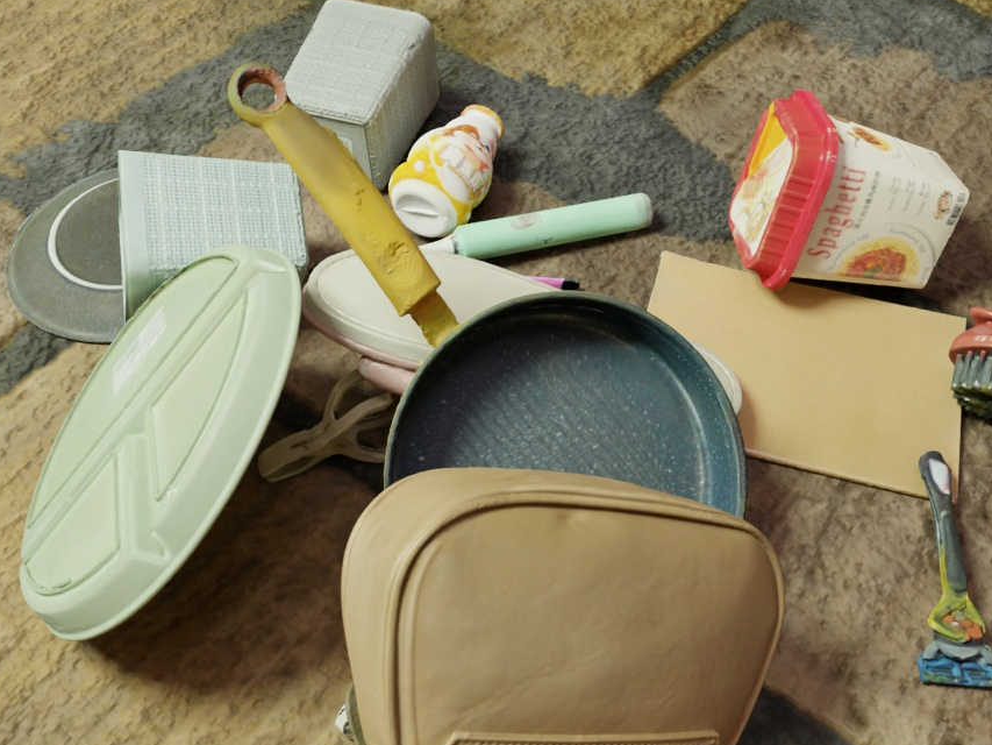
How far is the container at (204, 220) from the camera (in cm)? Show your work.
Edges: (119, 232), (305, 232)
True size ≈ 12.1 cm
Apparent size = 305 − 119 = 186 px
Focal length ≈ 1070 px
Depth = focal length × true size / apparent size = 1070 × 12.1 / 186 = 69.6 cm
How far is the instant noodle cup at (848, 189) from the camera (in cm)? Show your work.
Edges: (744, 162), (939, 257)
True size ≈ 14.7 cm
Apparent size = √((939 − 744)² + (257 − 162)²) = 217 px
Depth = focal length × true size / apparent size = 1070 × 14.7 / 217 = 72.5 cm
